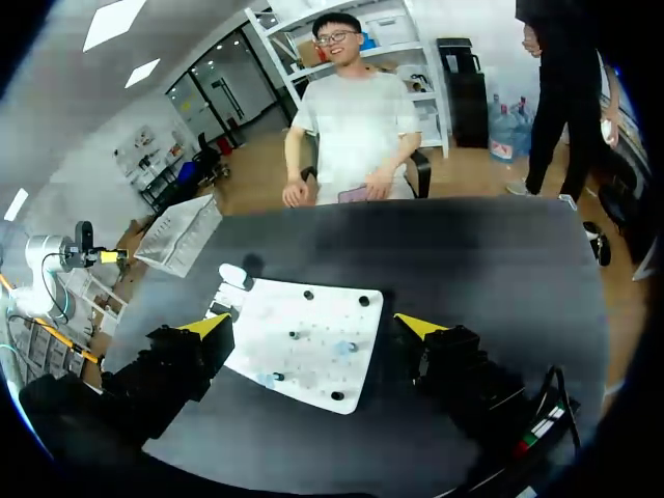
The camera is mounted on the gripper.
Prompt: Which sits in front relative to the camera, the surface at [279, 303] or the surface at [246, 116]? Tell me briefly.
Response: The surface at [279, 303].

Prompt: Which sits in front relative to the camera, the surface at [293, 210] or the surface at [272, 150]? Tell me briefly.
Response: The surface at [293, 210].

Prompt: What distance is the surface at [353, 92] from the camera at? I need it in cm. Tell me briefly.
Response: Roughly 75.9 cm.

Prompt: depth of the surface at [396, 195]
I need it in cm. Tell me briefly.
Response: The camera is 78.0 cm from the surface at [396, 195].

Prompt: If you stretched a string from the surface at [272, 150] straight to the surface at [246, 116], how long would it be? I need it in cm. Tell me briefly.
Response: That's roughly 163.0 cm.

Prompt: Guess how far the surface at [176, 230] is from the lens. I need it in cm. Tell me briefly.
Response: Around 70.8 cm.

